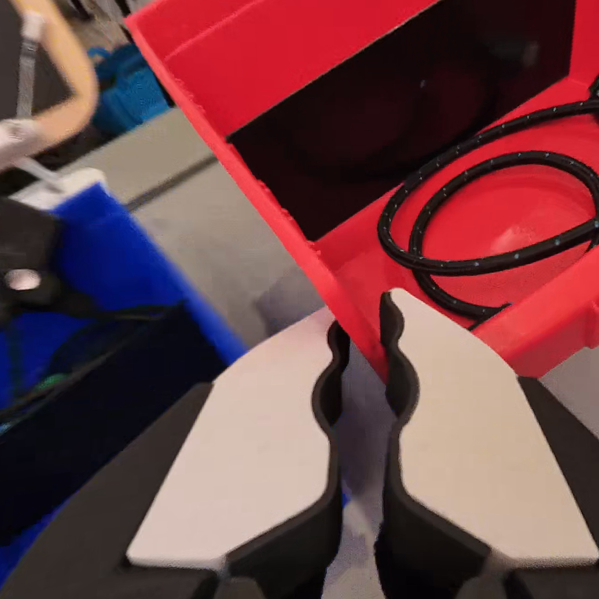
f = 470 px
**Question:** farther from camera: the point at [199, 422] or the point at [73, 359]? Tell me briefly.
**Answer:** The point at [73, 359] is more distant.

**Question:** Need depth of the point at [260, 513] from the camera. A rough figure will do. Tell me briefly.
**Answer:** The depth is 3 inches.

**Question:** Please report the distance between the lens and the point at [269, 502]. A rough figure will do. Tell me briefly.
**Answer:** Close to 3 inches.

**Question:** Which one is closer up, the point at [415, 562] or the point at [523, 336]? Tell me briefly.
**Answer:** the point at [415, 562]

